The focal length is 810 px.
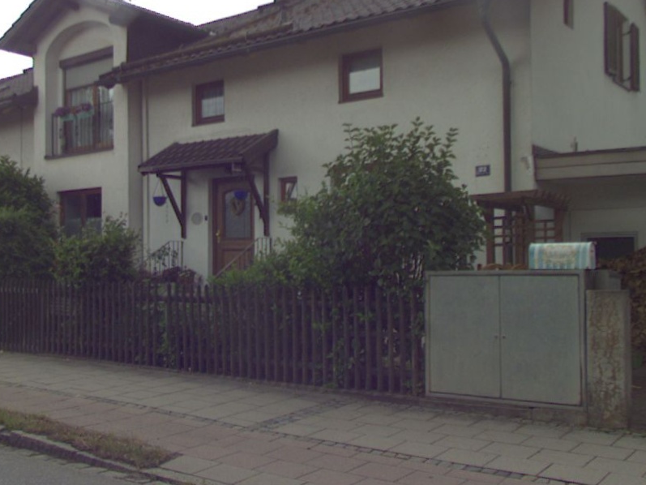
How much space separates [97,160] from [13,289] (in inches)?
189

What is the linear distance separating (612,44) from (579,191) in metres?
3.54

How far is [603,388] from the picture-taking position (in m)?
7.01

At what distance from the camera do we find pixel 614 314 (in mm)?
6975

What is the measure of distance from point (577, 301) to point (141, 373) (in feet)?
15.9

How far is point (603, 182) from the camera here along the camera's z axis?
12364mm

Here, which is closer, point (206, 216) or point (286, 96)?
point (286, 96)

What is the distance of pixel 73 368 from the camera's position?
9.73m

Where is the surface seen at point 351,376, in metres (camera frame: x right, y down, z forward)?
(0.25, 1.27, 8.09)

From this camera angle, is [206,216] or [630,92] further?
[630,92]

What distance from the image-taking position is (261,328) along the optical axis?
8832 mm

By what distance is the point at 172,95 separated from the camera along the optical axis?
15374mm

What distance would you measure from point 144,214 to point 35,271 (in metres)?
3.61

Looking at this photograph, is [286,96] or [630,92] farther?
[630,92]

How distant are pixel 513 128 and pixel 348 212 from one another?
4279 mm

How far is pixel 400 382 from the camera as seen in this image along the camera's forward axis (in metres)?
8.83

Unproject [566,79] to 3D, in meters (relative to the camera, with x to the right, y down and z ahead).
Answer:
(3.56, -2.37, 13.01)

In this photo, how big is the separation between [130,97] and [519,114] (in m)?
7.50

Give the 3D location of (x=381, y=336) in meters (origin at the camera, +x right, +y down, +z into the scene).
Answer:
(0.53, 0.88, 7.98)

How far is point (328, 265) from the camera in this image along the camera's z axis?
842 centimetres

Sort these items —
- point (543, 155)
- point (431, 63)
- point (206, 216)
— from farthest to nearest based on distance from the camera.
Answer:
point (206, 216) > point (431, 63) > point (543, 155)

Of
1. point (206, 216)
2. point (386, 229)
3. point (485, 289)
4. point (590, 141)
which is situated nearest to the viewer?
point (485, 289)

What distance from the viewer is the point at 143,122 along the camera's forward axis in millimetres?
15722
